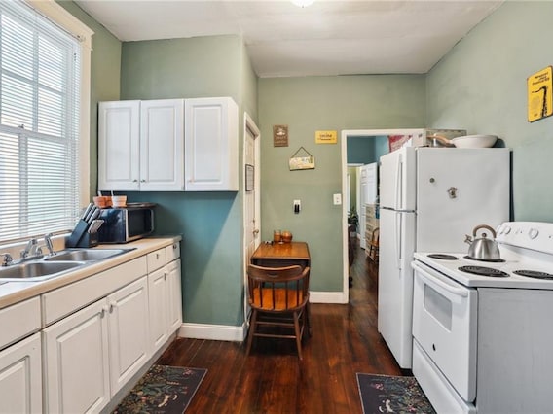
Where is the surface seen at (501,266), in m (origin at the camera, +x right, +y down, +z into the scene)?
(1.25, 0.33, 1.61)

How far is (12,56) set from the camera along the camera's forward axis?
5.52 ft

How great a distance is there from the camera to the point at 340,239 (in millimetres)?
3420

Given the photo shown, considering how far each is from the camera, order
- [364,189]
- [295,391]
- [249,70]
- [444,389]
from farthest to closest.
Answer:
[364,189]
[249,70]
[295,391]
[444,389]

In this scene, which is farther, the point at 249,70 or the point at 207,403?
the point at 249,70

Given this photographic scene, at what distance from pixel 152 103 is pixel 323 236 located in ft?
7.44

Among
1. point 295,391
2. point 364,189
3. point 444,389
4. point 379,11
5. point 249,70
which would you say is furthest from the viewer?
point 364,189

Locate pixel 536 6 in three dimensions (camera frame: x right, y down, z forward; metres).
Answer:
(1.62, -1.25, 1.81)

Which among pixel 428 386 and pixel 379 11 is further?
pixel 379 11

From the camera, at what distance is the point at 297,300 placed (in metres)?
2.32

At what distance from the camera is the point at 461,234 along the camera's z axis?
2.02 m

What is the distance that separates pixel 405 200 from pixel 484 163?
597mm

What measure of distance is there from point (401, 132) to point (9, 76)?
11.2 ft

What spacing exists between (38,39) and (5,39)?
0.24 metres

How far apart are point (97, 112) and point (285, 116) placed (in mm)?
1946

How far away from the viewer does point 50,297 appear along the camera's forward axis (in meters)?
1.22

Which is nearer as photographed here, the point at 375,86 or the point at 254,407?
the point at 254,407

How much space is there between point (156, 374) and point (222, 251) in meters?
1.02

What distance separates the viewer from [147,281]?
2.01m

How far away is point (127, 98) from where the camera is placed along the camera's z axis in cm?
261

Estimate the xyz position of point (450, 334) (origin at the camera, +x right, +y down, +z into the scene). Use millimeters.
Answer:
(926, 683, 1543)

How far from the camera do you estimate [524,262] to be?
67.2 inches

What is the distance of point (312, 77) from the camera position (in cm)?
343
